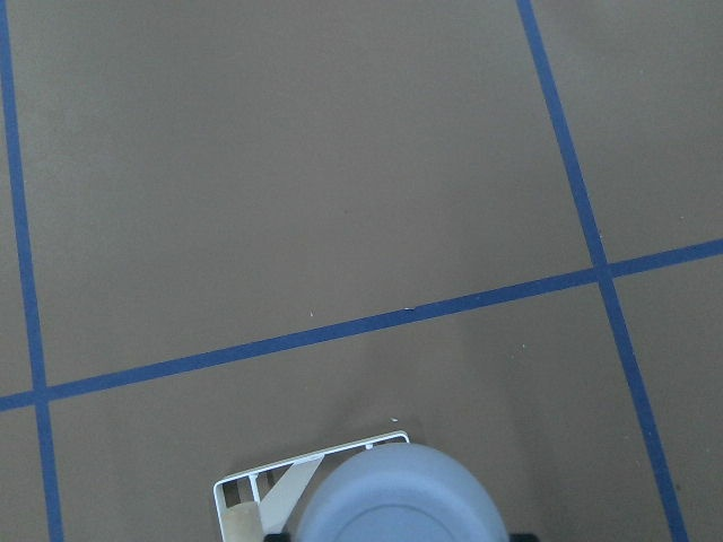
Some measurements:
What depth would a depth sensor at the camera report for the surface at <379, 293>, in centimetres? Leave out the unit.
36.8
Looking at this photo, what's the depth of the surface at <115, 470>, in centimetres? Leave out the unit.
36.1
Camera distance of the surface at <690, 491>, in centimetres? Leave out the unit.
33.7
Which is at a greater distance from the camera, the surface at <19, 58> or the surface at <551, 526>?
surface at <19, 58>
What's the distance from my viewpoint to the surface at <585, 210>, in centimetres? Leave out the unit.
36.8
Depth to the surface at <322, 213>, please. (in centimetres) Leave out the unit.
37.9
